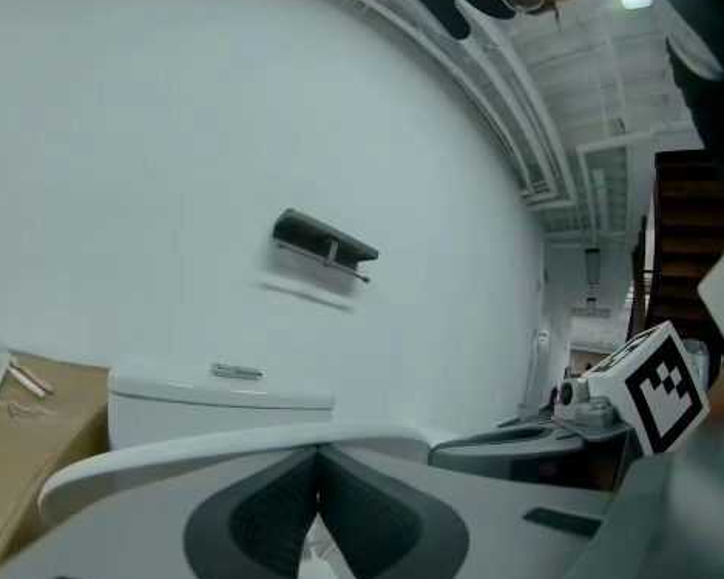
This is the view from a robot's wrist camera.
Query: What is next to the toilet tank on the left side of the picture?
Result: A brown cardboard-like box is next to the toilet tank on the left.
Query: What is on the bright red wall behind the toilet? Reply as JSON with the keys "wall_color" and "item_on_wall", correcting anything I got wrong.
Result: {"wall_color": "white, not bright red", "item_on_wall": "a dark shelf-like holder with a thin bar"}
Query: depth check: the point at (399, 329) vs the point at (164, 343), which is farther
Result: the point at (399, 329)
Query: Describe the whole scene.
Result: A gripper with dark, textured fingers is in front of a white toilet, with a plain pale wall behind it and a dark holder mounted on the wall. A brown box-like surface is at the left, and a white cube with a black square marker is at the right. Farther back there are wooden stairs and a ceiling with exposed white pipes.
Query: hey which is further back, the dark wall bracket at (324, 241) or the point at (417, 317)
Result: the point at (417, 317)
